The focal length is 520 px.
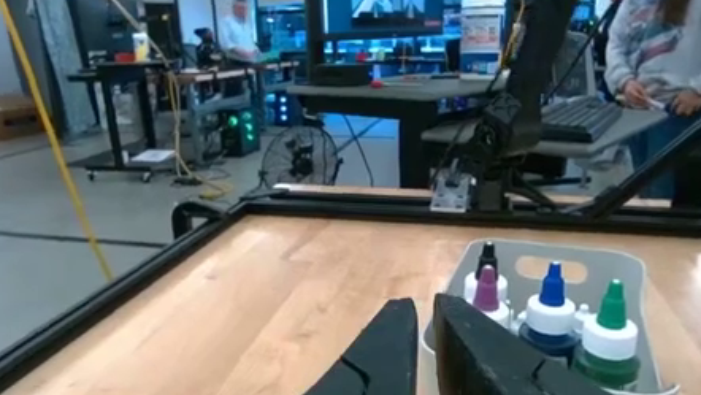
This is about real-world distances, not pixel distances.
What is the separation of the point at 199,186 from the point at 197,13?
200.6 cm

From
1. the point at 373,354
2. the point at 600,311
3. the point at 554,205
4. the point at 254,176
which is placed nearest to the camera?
the point at 373,354

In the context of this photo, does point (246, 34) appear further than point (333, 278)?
Yes

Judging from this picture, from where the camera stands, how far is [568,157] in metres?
0.921

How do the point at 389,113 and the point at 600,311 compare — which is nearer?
the point at 600,311

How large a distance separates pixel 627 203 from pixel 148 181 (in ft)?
12.450

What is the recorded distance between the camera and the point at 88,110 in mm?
5005

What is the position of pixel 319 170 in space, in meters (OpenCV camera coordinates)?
(-0.203, -0.177, 3.472)

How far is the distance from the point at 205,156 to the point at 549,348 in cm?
433.8

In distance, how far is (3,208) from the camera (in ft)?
11.389

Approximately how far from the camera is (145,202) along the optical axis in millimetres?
3511

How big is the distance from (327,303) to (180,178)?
12.314 feet

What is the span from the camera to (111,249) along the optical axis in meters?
2.720

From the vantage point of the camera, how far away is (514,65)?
0.646m

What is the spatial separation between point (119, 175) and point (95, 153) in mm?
508

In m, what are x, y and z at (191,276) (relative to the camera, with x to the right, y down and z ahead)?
(-0.180, 0.090, 0.585)

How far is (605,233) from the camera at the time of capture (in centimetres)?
67.2

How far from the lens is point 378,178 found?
320.0 centimetres

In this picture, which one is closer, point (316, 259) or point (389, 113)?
point (316, 259)

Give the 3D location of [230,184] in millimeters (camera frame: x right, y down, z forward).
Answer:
(-839, -85, 3668)

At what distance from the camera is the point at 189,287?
21.97 inches

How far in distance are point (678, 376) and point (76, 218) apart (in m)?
3.439

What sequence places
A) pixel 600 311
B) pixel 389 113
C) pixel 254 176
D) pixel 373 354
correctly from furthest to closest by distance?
pixel 254 176, pixel 389 113, pixel 600 311, pixel 373 354
